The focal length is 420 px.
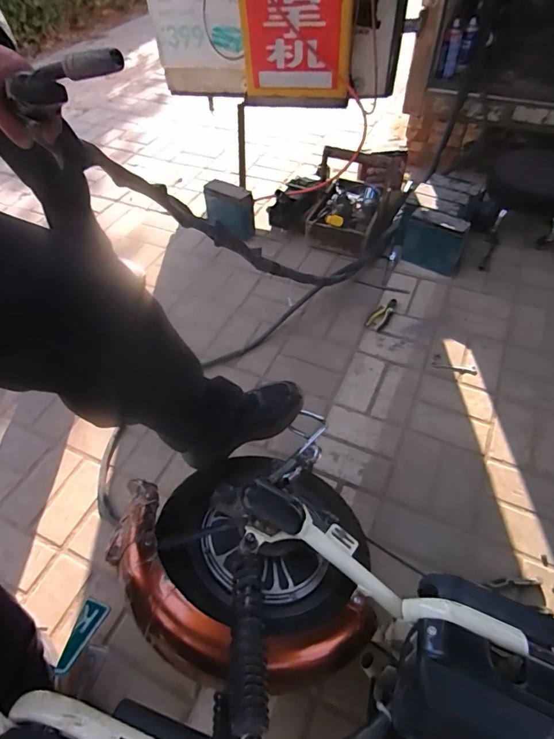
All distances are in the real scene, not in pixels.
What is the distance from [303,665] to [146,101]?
2.66 metres

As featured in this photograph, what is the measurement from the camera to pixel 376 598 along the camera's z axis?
0.61 m

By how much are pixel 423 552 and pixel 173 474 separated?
56.7cm

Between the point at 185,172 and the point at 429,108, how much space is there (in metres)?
1.04

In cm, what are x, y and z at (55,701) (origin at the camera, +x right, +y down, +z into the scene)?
(-22.6, 33.9, 42.8)

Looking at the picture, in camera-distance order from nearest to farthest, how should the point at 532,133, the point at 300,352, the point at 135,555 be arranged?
1. the point at 135,555
2. the point at 300,352
3. the point at 532,133

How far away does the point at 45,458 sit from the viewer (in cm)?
102.4

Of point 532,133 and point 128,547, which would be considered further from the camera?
point 532,133

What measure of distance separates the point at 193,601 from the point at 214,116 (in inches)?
84.29

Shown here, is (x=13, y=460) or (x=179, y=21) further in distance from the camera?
(x=179, y=21)

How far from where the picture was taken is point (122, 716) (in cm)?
42.9

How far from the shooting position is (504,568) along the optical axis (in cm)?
83.4

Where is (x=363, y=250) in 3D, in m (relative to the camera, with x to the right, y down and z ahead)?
(0.294, -0.406, 1.428)

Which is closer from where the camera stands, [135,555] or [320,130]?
[135,555]

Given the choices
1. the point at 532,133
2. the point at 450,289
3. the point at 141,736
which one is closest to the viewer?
the point at 141,736

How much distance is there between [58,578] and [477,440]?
3.233 feet

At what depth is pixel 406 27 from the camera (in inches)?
55.45

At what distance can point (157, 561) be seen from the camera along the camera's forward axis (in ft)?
1.94

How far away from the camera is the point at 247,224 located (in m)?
1.54

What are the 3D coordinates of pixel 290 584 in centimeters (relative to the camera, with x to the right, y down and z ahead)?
(2.0, 32.5, 63.4)

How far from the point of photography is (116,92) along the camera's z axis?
2339 millimetres

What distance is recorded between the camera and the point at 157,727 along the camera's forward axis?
0.43 meters

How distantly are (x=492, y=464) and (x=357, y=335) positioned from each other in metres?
0.49
